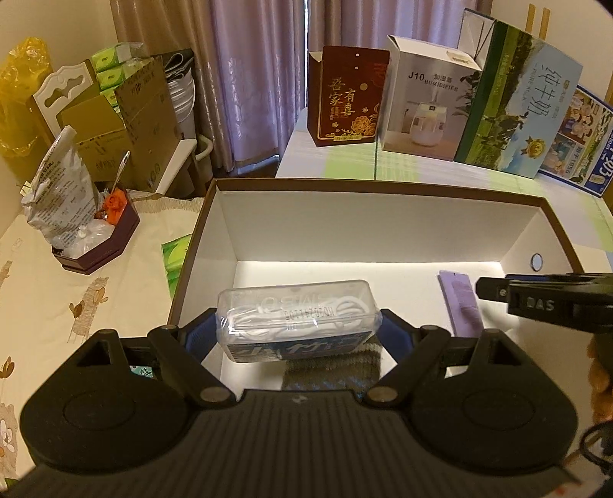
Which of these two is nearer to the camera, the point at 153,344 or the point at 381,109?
the point at 153,344

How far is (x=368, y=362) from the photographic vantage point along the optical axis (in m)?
0.194

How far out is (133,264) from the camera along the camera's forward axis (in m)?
0.651

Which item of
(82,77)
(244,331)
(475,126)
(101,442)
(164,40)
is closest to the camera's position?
(101,442)

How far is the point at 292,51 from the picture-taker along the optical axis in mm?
1107

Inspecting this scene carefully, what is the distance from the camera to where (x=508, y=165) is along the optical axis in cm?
41.2

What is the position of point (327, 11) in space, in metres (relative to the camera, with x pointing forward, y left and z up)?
(0.899, -0.118, 0.969)

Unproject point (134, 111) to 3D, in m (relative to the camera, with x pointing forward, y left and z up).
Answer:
(0.707, 0.509, 0.408)

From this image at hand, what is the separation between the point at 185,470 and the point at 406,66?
0.444 metres

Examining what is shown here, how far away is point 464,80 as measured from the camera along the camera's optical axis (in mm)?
318

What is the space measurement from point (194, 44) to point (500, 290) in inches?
56.48

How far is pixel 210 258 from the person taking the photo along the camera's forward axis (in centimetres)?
22.1

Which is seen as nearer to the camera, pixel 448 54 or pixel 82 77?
pixel 448 54

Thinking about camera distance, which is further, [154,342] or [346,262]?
[346,262]

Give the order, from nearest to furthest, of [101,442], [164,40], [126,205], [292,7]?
[101,442] → [126,205] → [292,7] → [164,40]

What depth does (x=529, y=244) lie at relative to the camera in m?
0.248

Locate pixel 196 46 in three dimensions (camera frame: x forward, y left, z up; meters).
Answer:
(1.033, 0.476, 0.916)

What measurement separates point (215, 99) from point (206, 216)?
1301 millimetres

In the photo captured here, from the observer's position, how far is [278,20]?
0.977 m

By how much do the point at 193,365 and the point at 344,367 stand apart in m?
0.150

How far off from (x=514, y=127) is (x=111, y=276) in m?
0.935

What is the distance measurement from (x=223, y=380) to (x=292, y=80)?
1.368 meters

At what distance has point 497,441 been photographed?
0.037 m
